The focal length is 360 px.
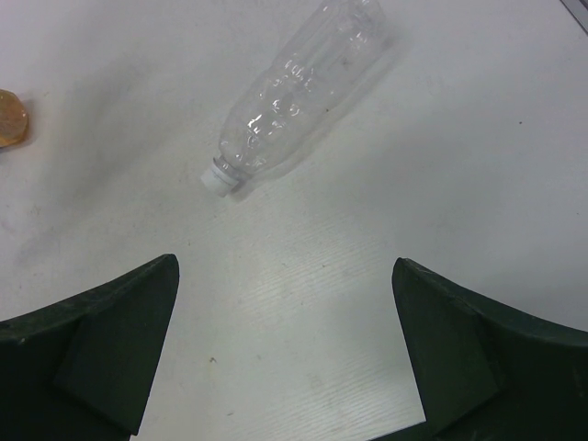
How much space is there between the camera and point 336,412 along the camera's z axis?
0.30m

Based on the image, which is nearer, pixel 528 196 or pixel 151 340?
pixel 151 340

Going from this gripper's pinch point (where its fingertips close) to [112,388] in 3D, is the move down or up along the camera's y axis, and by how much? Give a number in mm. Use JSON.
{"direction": "down", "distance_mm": 26}

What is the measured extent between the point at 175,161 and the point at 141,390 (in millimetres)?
304

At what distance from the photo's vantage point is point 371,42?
345 mm

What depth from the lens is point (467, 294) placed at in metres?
0.10

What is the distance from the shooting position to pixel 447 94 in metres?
0.32

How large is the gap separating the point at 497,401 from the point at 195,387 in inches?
12.41

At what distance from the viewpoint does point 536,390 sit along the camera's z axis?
64 mm

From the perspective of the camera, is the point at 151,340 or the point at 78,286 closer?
the point at 151,340

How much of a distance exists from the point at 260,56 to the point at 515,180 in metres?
0.27

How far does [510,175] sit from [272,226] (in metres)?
0.21

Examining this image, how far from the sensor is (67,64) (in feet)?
1.48

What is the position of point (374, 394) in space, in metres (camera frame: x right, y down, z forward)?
(0.067, 0.143, 0.292)

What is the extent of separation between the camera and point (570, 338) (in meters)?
0.07

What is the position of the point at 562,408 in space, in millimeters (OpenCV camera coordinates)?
(46, 32, 61)

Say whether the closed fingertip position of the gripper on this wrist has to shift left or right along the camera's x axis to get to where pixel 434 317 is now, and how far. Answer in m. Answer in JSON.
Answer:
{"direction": "right", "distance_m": 0.045}

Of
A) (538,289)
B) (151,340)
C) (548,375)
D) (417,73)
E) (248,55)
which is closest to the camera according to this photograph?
(548,375)

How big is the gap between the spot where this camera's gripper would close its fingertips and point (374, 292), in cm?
17.8

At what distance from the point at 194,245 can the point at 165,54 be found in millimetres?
227

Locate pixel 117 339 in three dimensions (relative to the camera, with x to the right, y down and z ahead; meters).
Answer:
(-0.047, 0.032, 0.096)

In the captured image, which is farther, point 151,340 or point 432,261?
point 432,261

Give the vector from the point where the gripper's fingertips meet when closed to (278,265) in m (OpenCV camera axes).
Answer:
(-0.009, 0.024, 0.184)

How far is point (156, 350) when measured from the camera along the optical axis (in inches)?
4.95

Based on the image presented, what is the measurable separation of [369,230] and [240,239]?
0.12 meters

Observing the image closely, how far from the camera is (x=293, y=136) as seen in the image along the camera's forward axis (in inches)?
13.05

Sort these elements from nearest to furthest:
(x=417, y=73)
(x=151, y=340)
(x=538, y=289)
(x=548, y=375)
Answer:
1. (x=548, y=375)
2. (x=151, y=340)
3. (x=538, y=289)
4. (x=417, y=73)
